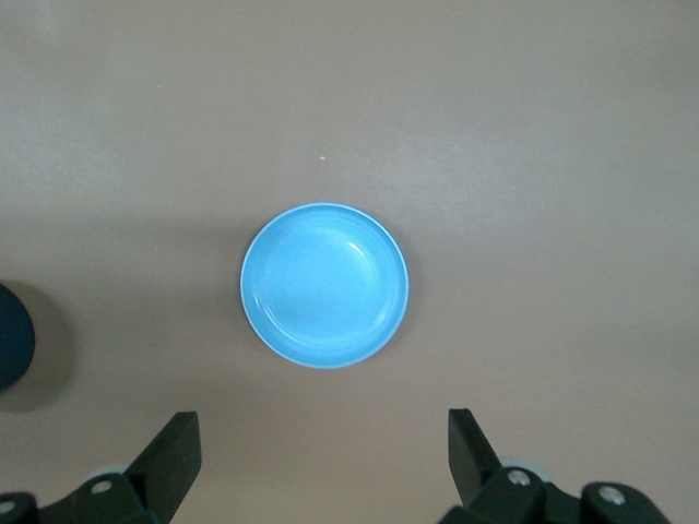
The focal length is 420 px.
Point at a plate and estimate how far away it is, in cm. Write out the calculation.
Position in the image: (323, 275)
Endpoints: (240, 285), (407, 285)
Span in the image = 407 - 240 = 167 px
True span: about 19.7 cm
Distance = focal length * true span / span in the image = 420 * 19.7 / 167 = 49.5 cm
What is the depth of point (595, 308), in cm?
51.7
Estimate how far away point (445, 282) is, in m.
0.516
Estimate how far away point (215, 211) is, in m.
0.509
